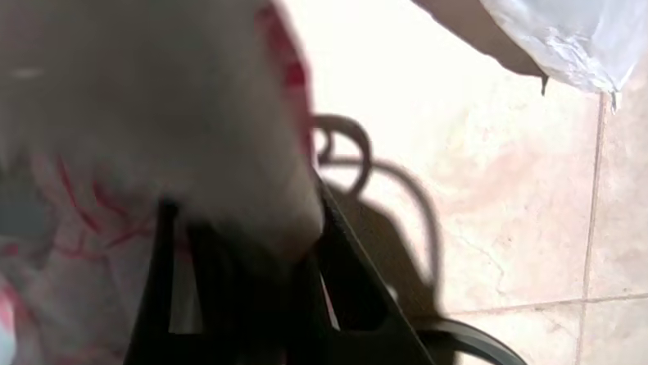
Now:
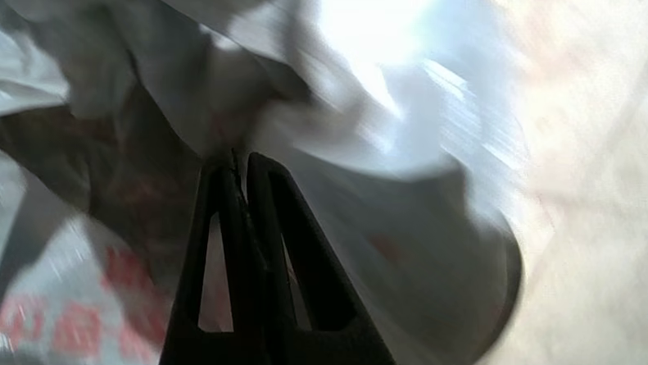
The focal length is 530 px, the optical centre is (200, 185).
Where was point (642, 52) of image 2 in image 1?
[579, 143]
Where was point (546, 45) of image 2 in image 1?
[471, 169]
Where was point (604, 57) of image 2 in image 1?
[540, 160]
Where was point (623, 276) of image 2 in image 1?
out of view
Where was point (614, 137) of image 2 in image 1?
[592, 229]
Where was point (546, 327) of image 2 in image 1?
out of view
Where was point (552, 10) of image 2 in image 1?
[461, 137]
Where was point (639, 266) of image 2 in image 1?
out of view
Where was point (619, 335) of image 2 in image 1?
out of view
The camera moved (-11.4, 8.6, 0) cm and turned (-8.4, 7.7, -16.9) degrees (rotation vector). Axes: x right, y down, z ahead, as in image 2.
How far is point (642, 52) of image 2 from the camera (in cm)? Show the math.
Match in image 1: (579, 143)
Lens distortion: too large to triangulate
Depth by eye ≈ 38.9 cm
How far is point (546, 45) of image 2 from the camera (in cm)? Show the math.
Match in image 1: (471, 169)
Lens distortion: small
Without the rotation = (471, 169) rotated by (8.4, -7.7, 16.9) degrees = (393, 160)
Parallax in x = 393 - 546 = -153 px
Pixels from centre = 393 - 200 = 193 px
Depth = (focal length * move right - pixels from centre * move ahead) / parallax = (530 * (-11.4) - 193 * 0) / (-153) = (-6042 - 0) / (-153) = -6042 / (-153) = 39.5 cm
